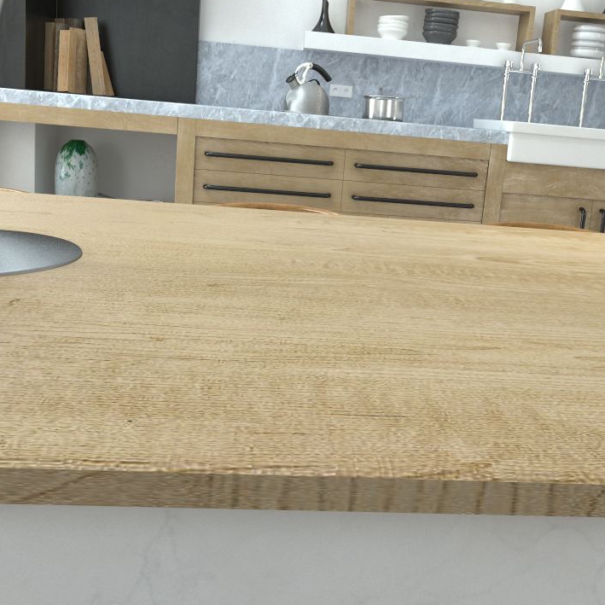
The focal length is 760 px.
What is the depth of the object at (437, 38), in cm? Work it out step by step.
Opposite edges: (422, 35), (456, 37)
Physical span ~ 19.9 cm
Span in pixels = sqrt((456 - 422)**2 + (37 - 35)**2) = 34 px
Depth = focal length * physical span / span in pixels = 760 * 19.9 / 34 = 444.8 cm
